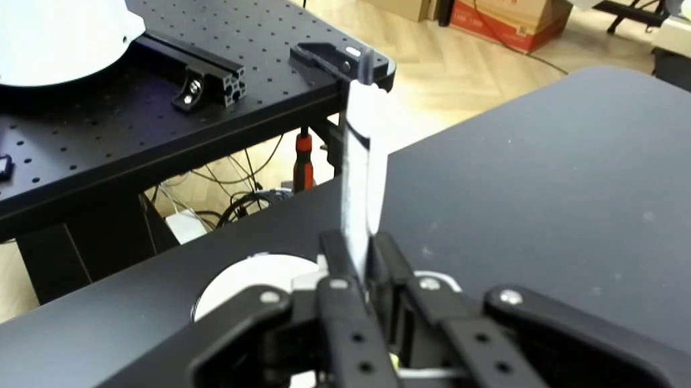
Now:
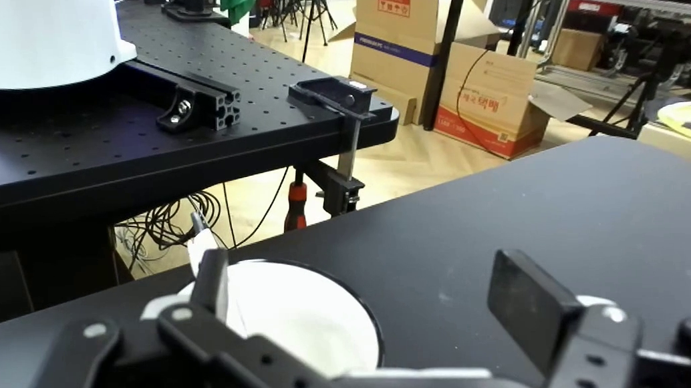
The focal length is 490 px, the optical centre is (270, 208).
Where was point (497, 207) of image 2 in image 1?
[484, 156]
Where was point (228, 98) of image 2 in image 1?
[234, 76]
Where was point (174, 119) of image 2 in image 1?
[187, 100]
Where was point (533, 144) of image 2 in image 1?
[554, 35]
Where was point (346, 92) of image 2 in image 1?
[343, 59]
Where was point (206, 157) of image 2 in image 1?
[217, 135]
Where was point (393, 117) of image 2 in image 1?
[389, 71]
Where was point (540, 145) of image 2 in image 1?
[561, 36]
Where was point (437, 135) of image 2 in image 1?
[453, 31]
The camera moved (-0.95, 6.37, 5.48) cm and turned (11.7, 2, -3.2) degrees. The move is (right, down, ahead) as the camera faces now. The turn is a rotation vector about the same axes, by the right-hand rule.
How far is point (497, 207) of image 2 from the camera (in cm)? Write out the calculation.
Match in image 1: (484, 156)
Lens distortion: small
Without the rotation = (484, 156) rotated by (-11.7, -2, 3.2) degrees = (464, 268)
Parallax in y = 268 - 207 = 61 px
Pixels from centre = 268 - 208 = 60 px
Depth = (focal length * move down - pixels from centre * move ahead) / parallax = (490 * 6.37 - 60 * 5.48) / 61 = (3121.3 - 328.8) / 61 = 2792.5 / 61 = 45.8 cm
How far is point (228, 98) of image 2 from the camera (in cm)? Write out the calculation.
Match in image 1: (234, 76)
Lens distortion: small
Without the rotation = (234, 76) rotated by (-11.7, -2, 3.2) degrees = (223, 177)
Parallax in y = 177 - 98 = 79 px
Pixels from centre = 177 - 208 = -31 px
Depth = (focal length * move down - pixels from centre * move ahead) / parallax = (490 * 6.37 - (-31) * 5.48) / 79 = (3121.3 - (-169.88)) / 79 = 3291.18 / 79 = 41.7 cm
